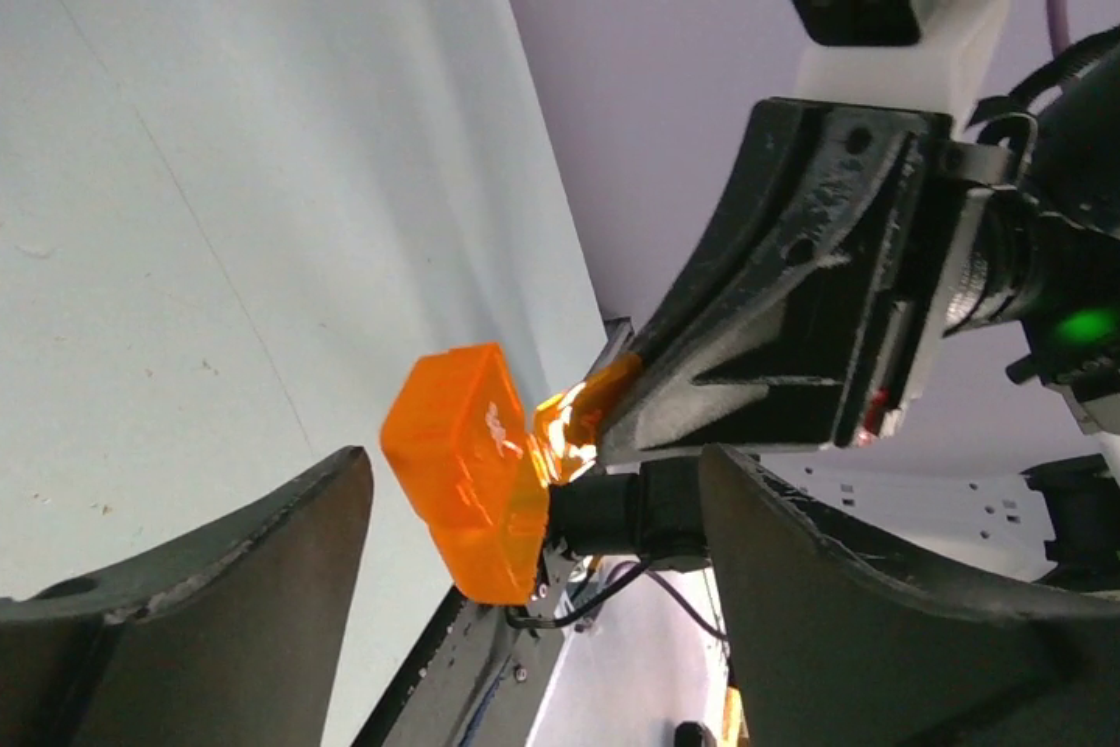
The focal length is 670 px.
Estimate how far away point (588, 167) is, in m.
0.720
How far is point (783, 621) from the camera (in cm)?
9.7
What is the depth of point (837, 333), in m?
0.198
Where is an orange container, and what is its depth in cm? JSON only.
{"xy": [456, 447], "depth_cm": 13.7}
